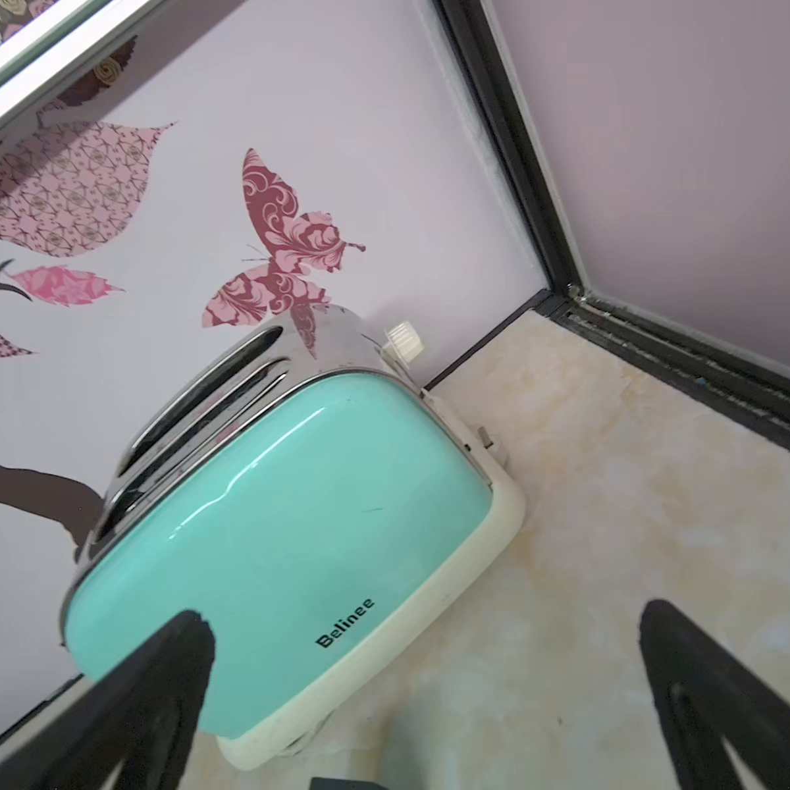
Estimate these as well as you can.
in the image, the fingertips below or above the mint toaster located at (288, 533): below
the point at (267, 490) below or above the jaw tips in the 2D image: above
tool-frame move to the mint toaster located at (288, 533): left by 0.082 m, down by 0.102 m, forward by 0.131 m
